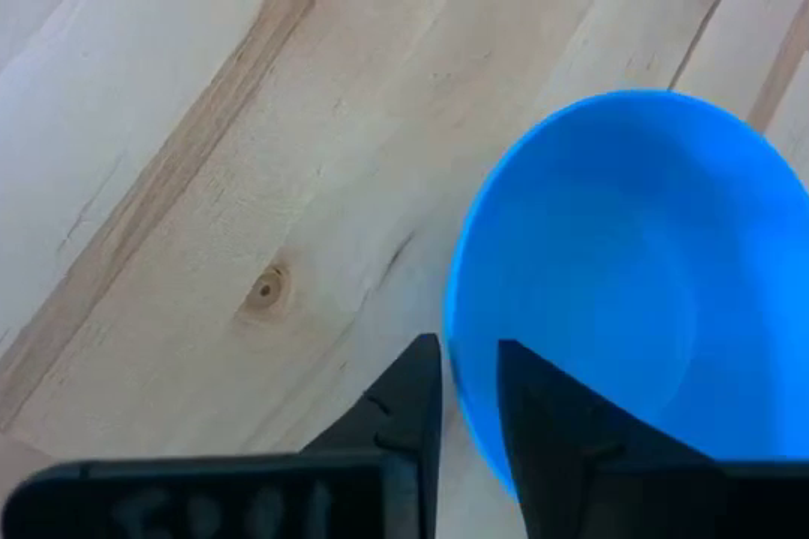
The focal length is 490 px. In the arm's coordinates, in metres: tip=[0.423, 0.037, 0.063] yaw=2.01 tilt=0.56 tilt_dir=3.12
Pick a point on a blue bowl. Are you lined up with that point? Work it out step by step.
Blue bowl: pixel (644, 262)
Spot straight below the gripper: (424, 355)
Offset right in the picture ~ 0.073 m
Offset up in the picture ~ 0.030 m
Picture right, in the arm's axes = (cos(yaw), sin(yaw)) = (cos(2.01), sin(2.01)) = (-0.425, 0.905)
Picture up, in the arm's axes = (-sin(yaw), cos(yaw)) = (-0.905, -0.425)
Move = offset right * picture right + offset up * picture up = 0.073 * (-0.425, 0.905) + 0.030 * (-0.905, -0.425) = (-0.058, 0.053) m
Goal = tip + move = (0.423, 0.037) + (-0.058, 0.053) = (0.365, 0.090) m
Length of the move = sqrt((-0.058)**2 + 0.053**2) = 0.079 m
Lined up (within 0.02 m)? 0.079 >= 0.02, so no
